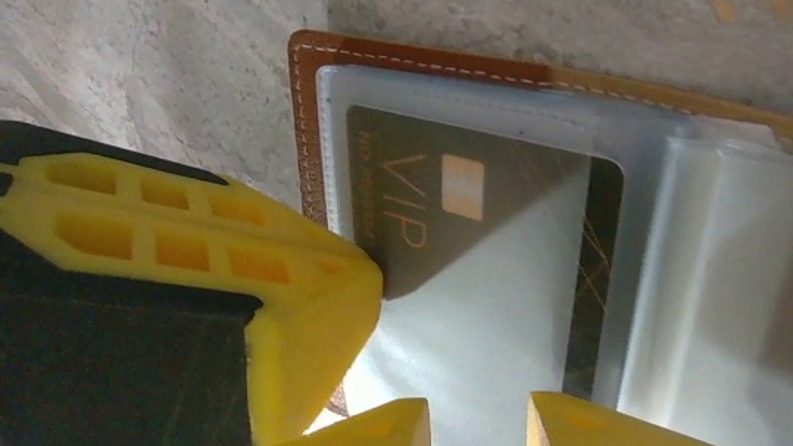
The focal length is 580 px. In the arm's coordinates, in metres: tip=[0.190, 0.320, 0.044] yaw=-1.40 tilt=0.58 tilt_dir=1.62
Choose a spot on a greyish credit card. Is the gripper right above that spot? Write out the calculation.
Greyish credit card: pixel (439, 187)
Where the gripper would land: (526, 368)
Gap right in the image ~ -0.018 m
Gap up in the image ~ 0.032 m
Image right, in the arm's axes = (cos(yaw), sin(yaw)) = (cos(-1.40), sin(-1.40)) = (0.170, -0.985)
Image up, in the arm's axes = (-sin(yaw), cos(yaw)) = (0.985, 0.170)
Move = gap right * image right + gap up * image up = -0.018 * (0.170, -0.985) + 0.032 * (0.985, 0.170) = (0.028, 0.023) m
New position = tip + move = (0.190, 0.320) + (0.028, 0.023) = (0.218, 0.343) m
Length of the move = sqrt(0.028**2 + 0.023**2) = 0.036 m
Lined up (within 0.02 m)? 0.036 >= 0.02, so no
